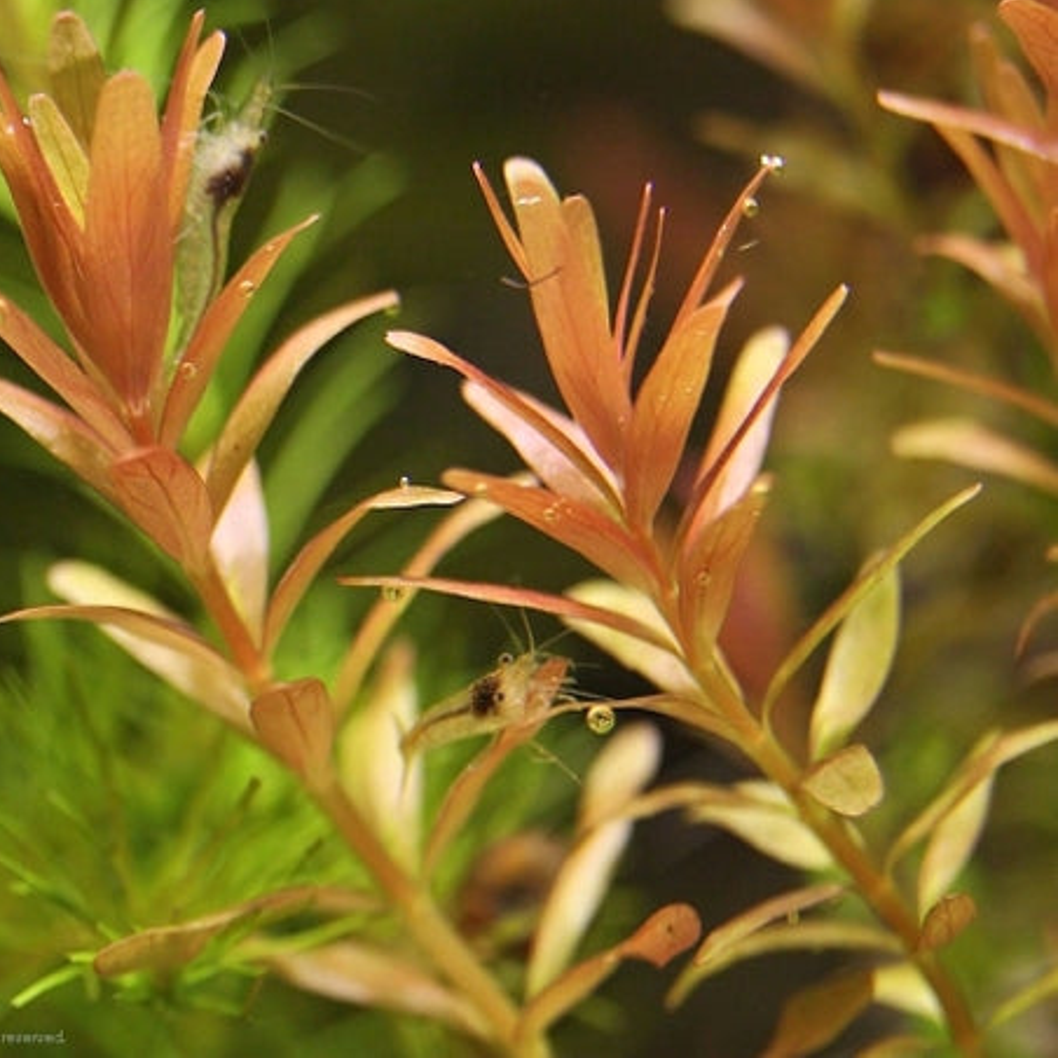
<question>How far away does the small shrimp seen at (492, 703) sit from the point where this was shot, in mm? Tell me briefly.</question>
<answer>162 millimeters or so.</answer>
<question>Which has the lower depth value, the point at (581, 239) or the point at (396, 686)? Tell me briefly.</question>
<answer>The point at (581, 239) sits closer.</answer>
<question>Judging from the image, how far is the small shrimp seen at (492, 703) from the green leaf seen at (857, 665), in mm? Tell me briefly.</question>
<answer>They're about 29 millimeters apart.</answer>
